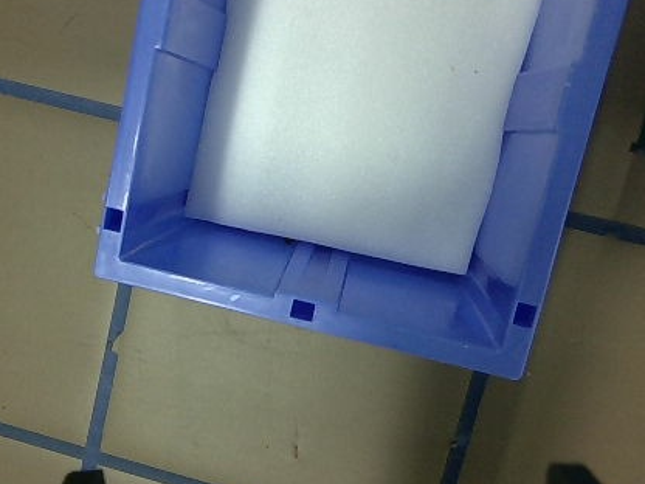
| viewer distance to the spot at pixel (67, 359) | 19.2 inches |
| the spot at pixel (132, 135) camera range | 12.7 inches |
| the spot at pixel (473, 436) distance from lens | 18.7 inches |
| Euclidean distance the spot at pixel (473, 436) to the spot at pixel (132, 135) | 11.6 inches |
